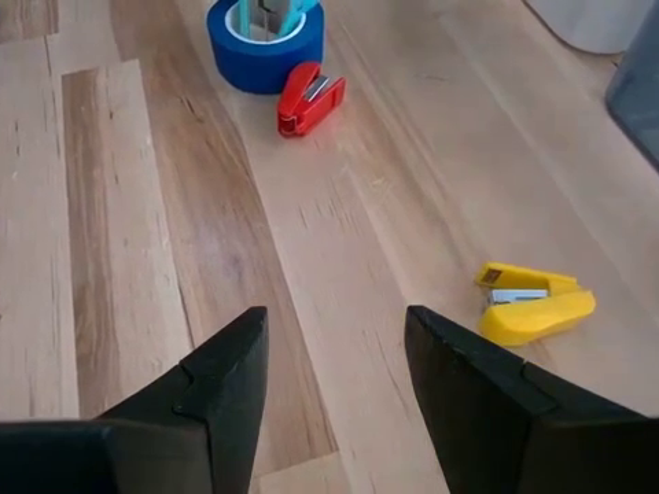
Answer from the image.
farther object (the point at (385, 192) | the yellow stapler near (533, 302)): point at (385, 192)
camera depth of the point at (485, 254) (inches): 7.6
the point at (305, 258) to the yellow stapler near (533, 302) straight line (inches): 3.5
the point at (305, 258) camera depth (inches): 7.5
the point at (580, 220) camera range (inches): 8.0
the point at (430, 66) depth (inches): 9.8
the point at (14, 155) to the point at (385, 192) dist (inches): 7.3
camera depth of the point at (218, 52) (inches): 8.9
